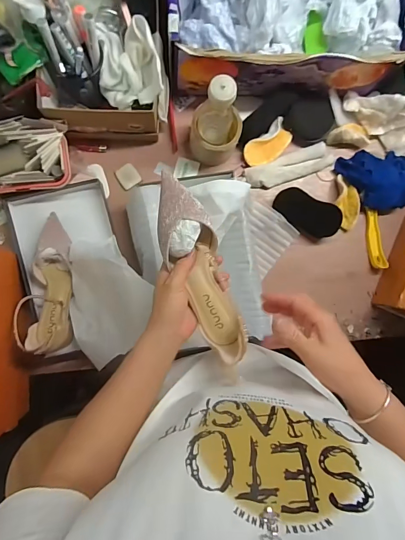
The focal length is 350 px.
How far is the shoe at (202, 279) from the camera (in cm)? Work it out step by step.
Edge pixels: (166, 168), (229, 366)
Physical span across the view ~ 25.4 cm
Span in the image = sqrt((229 - 166)**2 + (366 - 168)**2) = 208 px
Depth = focal length * physical span / span in the image = 350 * 25.4 / 208 = 42.7 cm
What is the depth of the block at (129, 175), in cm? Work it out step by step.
Edge pixels: (121, 167), (134, 186)
Physical span across the view ~ 4.5 cm
Span in the image = sqrt((134 - 121)**2 + (186 - 167)**2) = 23 px
Depth = focal length * physical span / span in the image = 350 * 4.5 / 23 = 68.5 cm
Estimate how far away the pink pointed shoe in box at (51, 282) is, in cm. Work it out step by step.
Edge pixels: (50, 214), (51, 353)
Physical span across the view ~ 24.3 cm
Span in the image = sqrt((51 - 50)**2 + (353 - 214)**2) = 139 px
Depth = focal length * physical span / span in the image = 350 * 24.3 / 139 = 61.2 cm
